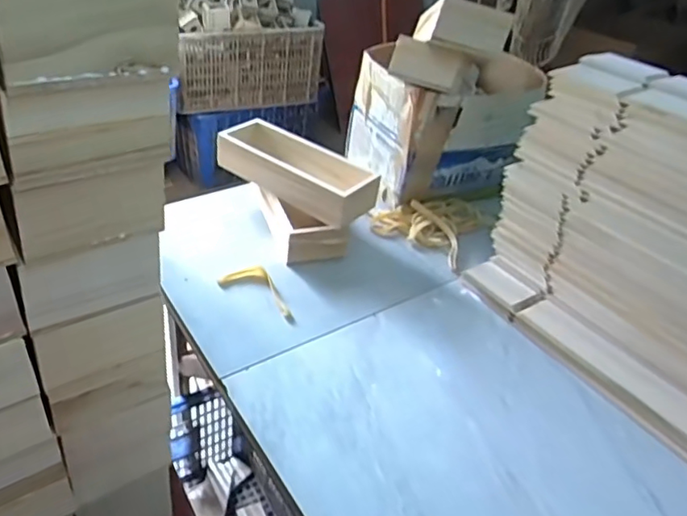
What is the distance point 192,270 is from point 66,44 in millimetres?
602

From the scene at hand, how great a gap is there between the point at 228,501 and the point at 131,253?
40.77 inches

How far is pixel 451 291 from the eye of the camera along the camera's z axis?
90.7 cm

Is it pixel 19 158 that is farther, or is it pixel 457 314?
pixel 457 314

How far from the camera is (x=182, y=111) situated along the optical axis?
204.5cm

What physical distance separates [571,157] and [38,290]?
66.4 centimetres

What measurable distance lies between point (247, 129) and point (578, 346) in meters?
0.622

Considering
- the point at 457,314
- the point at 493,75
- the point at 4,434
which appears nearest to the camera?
the point at 4,434

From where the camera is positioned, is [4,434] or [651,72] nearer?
[4,434]

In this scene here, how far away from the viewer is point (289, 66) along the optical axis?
6.932 ft

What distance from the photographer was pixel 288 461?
0.642 meters

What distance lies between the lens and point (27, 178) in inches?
12.48

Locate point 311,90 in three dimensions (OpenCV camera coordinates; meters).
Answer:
(-0.134, -0.670, 2.192)

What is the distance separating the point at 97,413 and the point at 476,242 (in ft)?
2.315

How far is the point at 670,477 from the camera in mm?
712

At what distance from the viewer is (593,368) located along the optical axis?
2.611 ft

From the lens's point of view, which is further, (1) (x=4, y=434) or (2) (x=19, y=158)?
(1) (x=4, y=434)

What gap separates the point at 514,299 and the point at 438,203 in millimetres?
263

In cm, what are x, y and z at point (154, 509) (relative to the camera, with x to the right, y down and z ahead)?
(-21.4, 27.7, 64.1)

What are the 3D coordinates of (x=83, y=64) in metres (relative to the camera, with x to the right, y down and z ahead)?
(-0.147, -0.109, 0.291)

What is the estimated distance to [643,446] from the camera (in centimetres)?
73.6

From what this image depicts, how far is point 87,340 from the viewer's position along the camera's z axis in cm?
42.5

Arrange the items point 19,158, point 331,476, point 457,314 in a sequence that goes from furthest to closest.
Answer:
point 457,314 > point 331,476 > point 19,158
